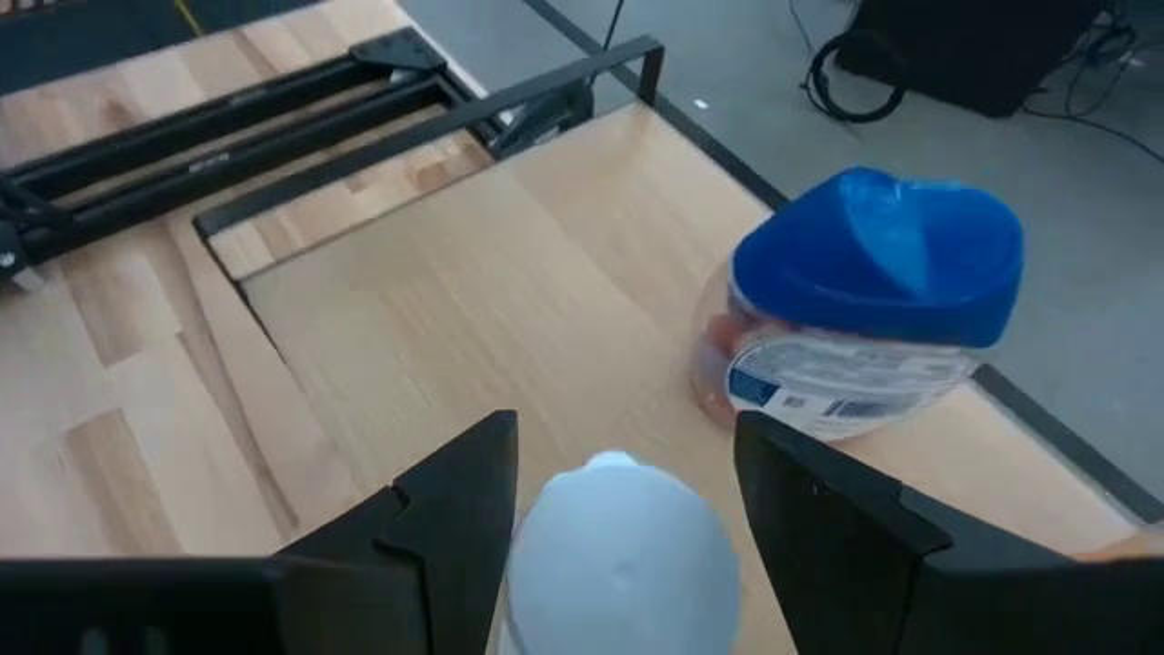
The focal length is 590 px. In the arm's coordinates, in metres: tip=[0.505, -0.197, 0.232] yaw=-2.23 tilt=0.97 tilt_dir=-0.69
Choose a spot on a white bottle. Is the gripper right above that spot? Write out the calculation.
White bottle: pixel (619, 544)
Going straight down, the gripper lands at: (598, 550)
Error right in the picture: about -0.005 m, after correcting for the viewing angle (in raw pixels, the point is right of the landing spot)
Error up in the picture: about -0.024 m
Picture right, in the arm's axes = (cos(yaw), sin(yaw)) = (cos(-2.23), sin(-2.23)) = (-0.612, -0.790)
Picture up, in the arm's axes = (-sin(yaw), cos(yaw)) = (0.790, -0.612)
Move = error right * picture right + error up * picture up = -0.005 * (-0.612, -0.790) + (-0.024) * (0.790, -0.612) = (-0.016, 0.019) m
New position = tip + move = (0.505, -0.197) + (-0.016, 0.019) = (0.489, -0.178) m
Length of the move = sqrt((-0.016)^2 + 0.019^2) = 0.025 m
Lined up (within 0.02 m)? 0.025 >= 0.02, so no
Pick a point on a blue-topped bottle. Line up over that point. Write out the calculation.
Blue-topped bottle: pixel (873, 290)
Going straight down, the gripper lands at: (598, 550)
Error right in the picture: about 0.054 m
Error up in the picture: about 0.034 m
Picture right, in the arm's axes = (cos(yaw), sin(yaw)) = (cos(-2.23), sin(-2.23)) = (-0.612, -0.790)
Picture up, in the arm's axes = (-sin(yaw), cos(yaw)) = (0.790, -0.612)
Move = error right * picture right + error up * picture up = 0.054 * (-0.612, -0.790) + 0.034 * (0.790, -0.612) = (-0.006, -0.063) m
New position = tip + move = (0.505, -0.197) + (-0.006, -0.063) = (0.499, -0.260) m
Length of the move = sqrt((-0.006)^2 + (-0.063)^2) = 0.063 m
Lined up already (within 0.02 m)? 0.063 >= 0.02, so no
